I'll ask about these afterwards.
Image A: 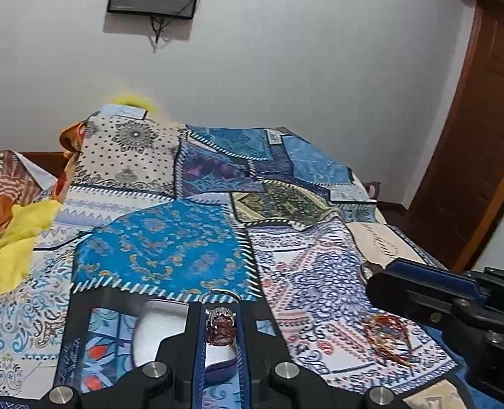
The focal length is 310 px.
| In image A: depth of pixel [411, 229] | 2.2 m. |
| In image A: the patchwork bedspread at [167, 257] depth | 0.4 m. |
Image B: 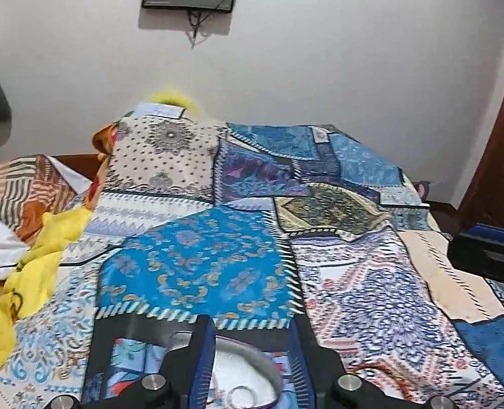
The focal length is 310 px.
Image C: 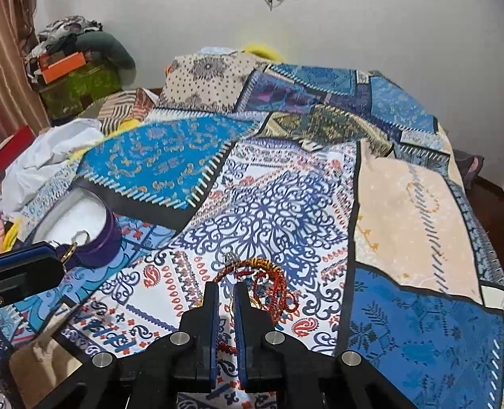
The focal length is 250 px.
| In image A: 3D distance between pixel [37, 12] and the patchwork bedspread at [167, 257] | 1.5 m. |
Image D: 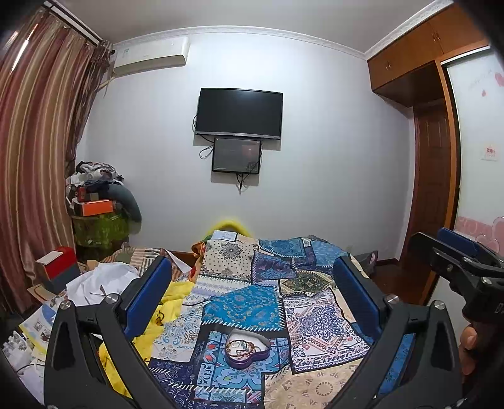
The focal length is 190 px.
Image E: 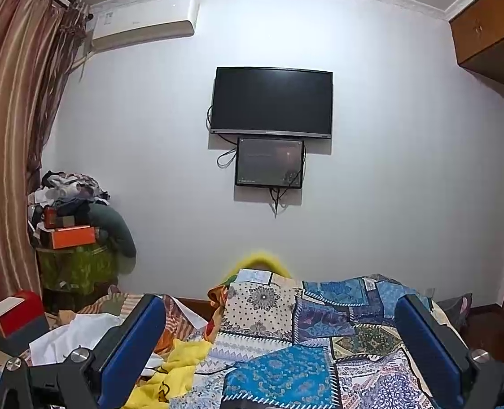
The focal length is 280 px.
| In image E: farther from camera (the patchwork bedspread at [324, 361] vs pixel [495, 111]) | Pixel [495, 111]. |
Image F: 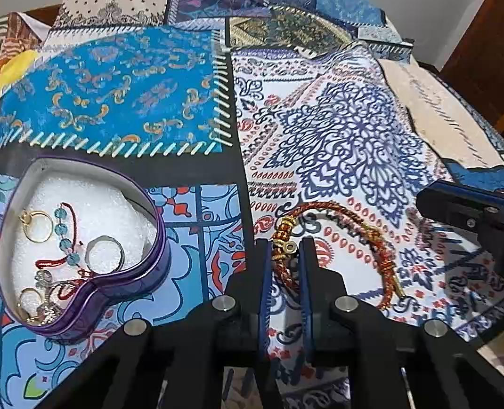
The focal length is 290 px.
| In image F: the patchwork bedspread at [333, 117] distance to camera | 0.2 m. |
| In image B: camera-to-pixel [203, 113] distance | 1.5 m. |
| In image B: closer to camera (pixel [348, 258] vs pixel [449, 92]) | Pixel [348, 258]. |
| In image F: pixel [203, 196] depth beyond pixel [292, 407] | 0.1 m. |
